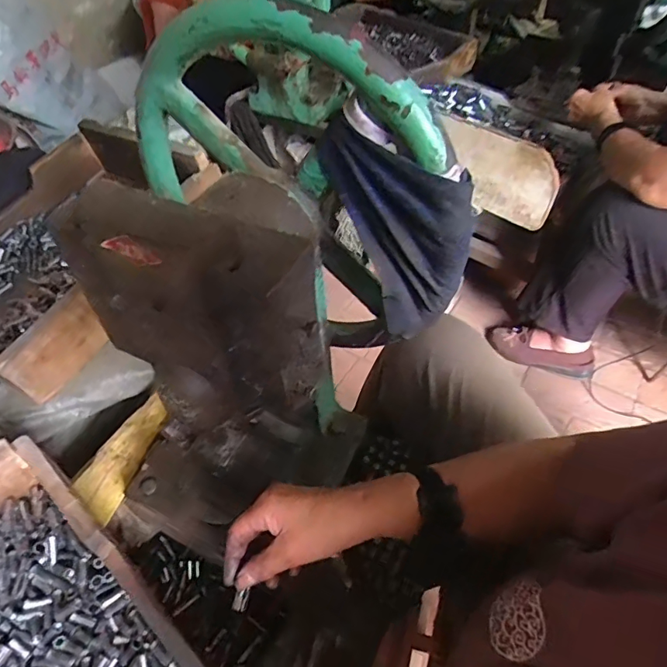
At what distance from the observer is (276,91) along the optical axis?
1080mm

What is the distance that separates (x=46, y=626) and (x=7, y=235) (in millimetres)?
635

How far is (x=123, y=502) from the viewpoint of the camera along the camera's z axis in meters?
0.589

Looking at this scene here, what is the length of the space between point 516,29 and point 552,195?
75.6 centimetres

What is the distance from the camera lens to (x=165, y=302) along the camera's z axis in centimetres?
33.8

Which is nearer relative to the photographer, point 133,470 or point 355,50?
point 355,50

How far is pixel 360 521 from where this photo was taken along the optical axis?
41.1 centimetres

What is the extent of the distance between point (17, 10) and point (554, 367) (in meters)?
1.687

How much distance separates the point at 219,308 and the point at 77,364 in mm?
456

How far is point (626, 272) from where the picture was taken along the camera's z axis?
35.57 inches

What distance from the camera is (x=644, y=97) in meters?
0.978

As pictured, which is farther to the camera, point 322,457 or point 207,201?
point 322,457

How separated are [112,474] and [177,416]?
0.859 ft

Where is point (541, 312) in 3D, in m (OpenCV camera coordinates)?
(0.461, -0.046, 1.067)

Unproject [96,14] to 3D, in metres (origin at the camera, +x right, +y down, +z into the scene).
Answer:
(-0.724, -0.975, 1.472)

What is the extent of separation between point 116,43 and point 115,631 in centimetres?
185.0

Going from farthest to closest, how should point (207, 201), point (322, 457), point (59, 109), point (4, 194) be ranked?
point (59, 109) → point (4, 194) → point (322, 457) → point (207, 201)

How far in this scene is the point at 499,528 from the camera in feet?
1.358

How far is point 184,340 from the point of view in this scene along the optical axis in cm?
36.4

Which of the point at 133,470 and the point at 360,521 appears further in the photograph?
the point at 133,470

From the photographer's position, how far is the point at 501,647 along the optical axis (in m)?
0.323

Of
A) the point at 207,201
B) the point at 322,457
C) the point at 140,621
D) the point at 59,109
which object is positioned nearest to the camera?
the point at 207,201

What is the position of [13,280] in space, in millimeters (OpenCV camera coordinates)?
(-521, -87, 785)
